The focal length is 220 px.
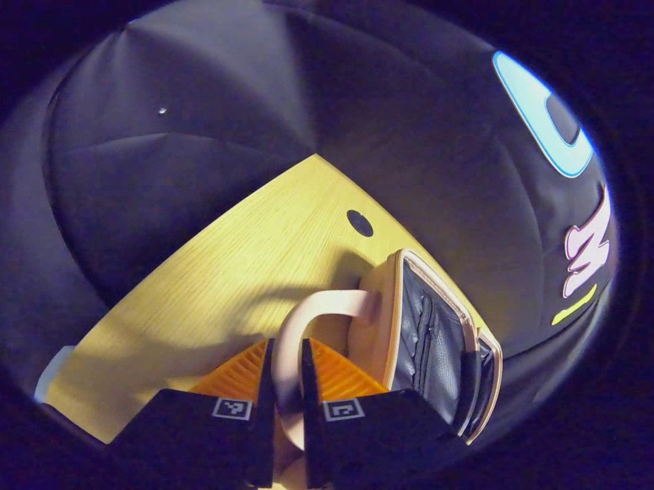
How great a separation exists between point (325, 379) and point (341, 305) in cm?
7.3

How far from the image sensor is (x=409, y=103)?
9.53 inches

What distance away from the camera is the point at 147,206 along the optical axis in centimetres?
25.9

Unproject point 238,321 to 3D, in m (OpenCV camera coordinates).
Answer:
(-0.063, 0.064, 0.140)

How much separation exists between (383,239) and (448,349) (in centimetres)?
22.5

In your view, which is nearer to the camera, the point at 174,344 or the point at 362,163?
the point at 174,344

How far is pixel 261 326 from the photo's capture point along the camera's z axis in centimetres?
15.0

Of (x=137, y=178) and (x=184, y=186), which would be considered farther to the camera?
(x=184, y=186)

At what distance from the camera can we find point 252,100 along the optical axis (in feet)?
0.83

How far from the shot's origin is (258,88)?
0.24 m

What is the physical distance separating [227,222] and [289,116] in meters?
0.26

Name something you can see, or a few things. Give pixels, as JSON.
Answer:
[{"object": "suitcase", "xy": [434, 340]}]

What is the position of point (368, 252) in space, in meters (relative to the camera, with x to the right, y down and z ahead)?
(0.060, 0.011, 0.311)

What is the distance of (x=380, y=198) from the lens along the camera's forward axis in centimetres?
43.1

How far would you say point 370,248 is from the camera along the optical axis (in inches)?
12.60

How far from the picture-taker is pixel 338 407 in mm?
56

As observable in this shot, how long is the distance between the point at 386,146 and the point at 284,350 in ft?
1.19

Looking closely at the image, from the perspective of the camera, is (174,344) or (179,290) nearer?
(174,344)
